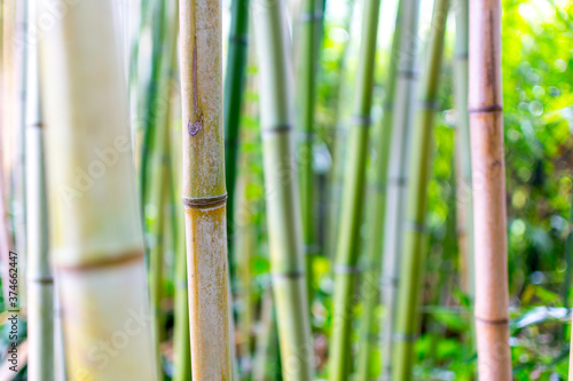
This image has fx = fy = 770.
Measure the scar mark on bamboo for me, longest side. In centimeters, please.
11.0 centimetres

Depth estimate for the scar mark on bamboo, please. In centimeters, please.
85.3 centimetres

